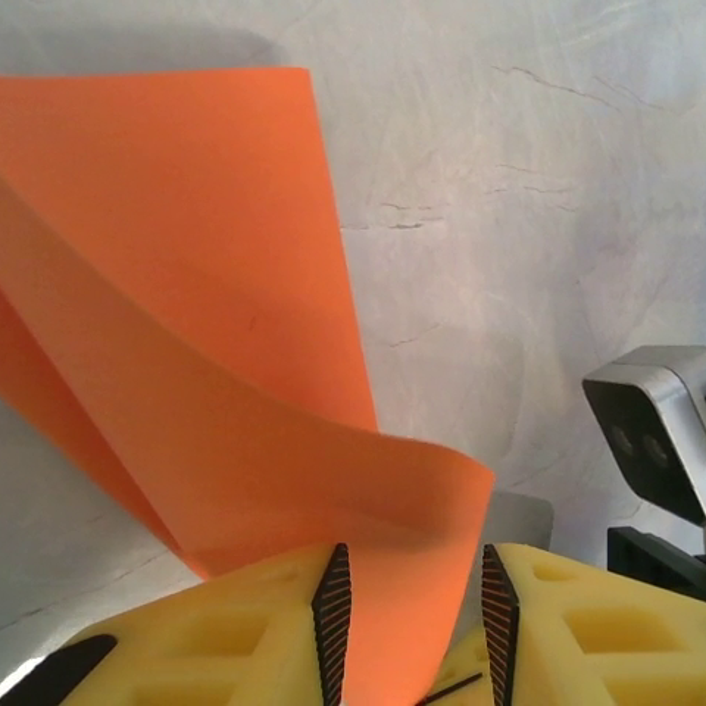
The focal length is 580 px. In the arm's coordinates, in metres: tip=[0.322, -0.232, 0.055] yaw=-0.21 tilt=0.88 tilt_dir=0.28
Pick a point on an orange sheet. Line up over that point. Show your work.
Orange sheet: at (149, 293)
Spot straight below the gripper: (304, 526)
Gap right in the image ≈ -0.026 m
Gap up in the image ≈ 0.046 m
Image right, in the arm's axes = (cos(yaw), sin(yaw)) = (cos(-0.21), sin(-0.21)) = (0.978, -0.208)
Image up, in the arm's axes = (-sin(yaw), cos(yaw)) = (0.208, 0.978)
Move = gap right · image right + gap up · image up = -0.026 · (0.978, -0.208) + 0.046 · (0.208, 0.978) = (-0.016, 0.050) m
New position = tip + move = (0.322, -0.232) + (-0.016, 0.050) = (0.306, -0.182) m
Length of the move = √((-0.016)² + 0.050²) = 0.052 m
Already lined up (within 0.02 m)? 0.052 ≥ 0.02, so no
